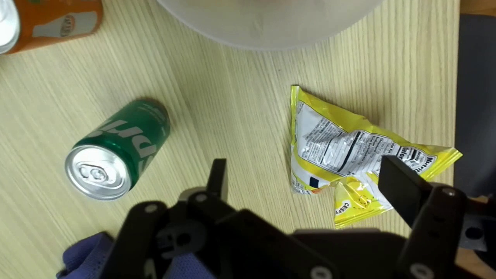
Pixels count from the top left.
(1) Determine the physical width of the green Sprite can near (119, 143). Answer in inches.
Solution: 2.2 inches.
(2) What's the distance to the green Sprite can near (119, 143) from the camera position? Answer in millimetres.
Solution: 226 millimetres.
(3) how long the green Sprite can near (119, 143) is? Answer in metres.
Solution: 0.108 metres.
